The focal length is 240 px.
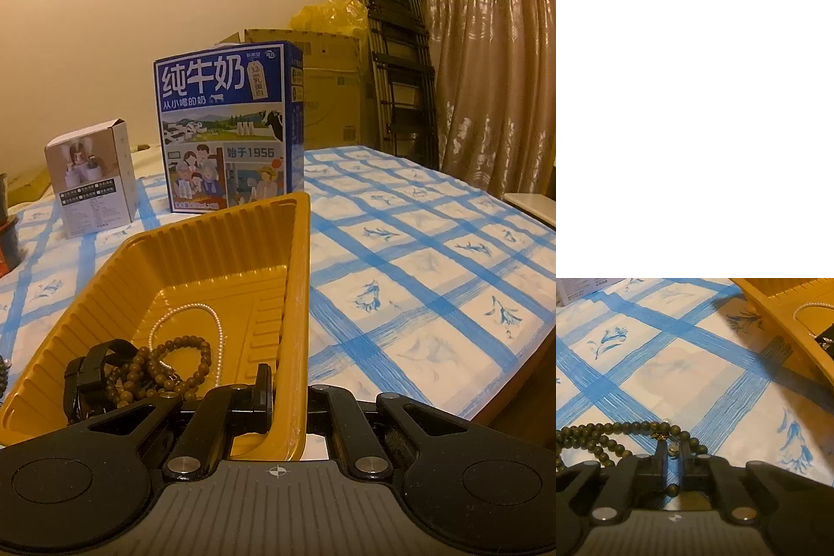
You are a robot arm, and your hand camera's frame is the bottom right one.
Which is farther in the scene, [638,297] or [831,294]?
[638,297]

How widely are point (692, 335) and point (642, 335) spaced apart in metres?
0.059

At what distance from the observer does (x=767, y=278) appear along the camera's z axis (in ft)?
0.865

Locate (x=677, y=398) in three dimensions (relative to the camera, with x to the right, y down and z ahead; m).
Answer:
(-0.015, -0.015, 0.201)

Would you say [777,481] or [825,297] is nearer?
[777,481]

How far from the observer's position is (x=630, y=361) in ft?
0.764

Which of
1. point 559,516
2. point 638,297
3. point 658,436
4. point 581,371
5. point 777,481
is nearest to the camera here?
point 559,516

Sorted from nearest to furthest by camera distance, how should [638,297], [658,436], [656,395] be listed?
[658,436] < [656,395] < [638,297]

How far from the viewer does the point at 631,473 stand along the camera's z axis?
0.087 meters

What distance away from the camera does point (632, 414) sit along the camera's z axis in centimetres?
19.4

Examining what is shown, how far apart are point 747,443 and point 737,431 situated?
12 mm

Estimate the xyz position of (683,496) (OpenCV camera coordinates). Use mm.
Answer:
(-7, 52, 149)

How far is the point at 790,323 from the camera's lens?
0.540ft

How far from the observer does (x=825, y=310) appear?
24.1 cm

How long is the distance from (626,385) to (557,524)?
17.5 centimetres

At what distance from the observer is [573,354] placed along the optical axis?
9.79 inches

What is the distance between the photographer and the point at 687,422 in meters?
0.187

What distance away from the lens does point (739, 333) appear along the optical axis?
24.6cm

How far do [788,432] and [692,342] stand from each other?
0.137 meters

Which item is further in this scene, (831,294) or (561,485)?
(831,294)

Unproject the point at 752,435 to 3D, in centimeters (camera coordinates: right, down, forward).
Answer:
(4.2, 1.4, 17.4)

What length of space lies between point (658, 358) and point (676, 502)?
145mm

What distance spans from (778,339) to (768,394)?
81mm
